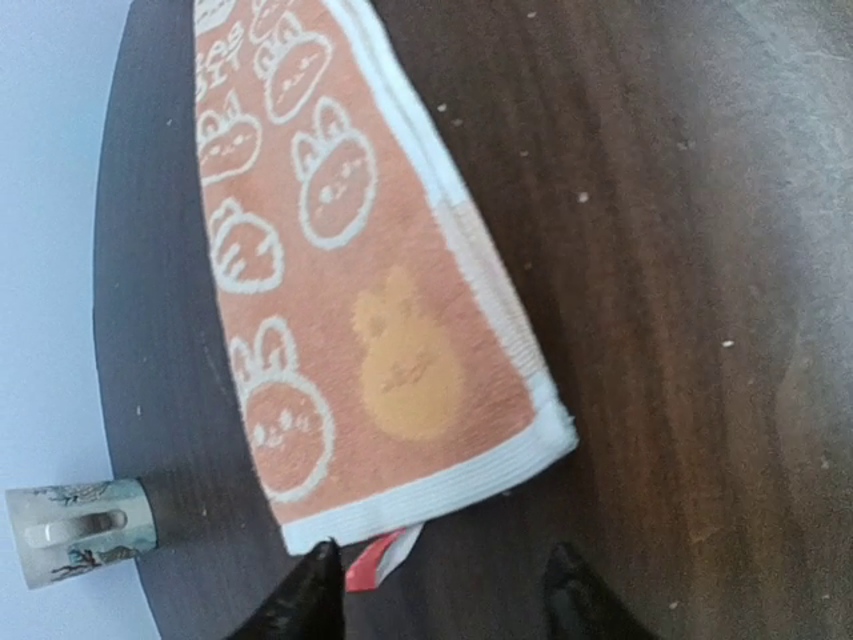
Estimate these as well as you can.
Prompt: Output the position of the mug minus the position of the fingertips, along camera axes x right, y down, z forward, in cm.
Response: [-30.6, 11.2, 17.3]

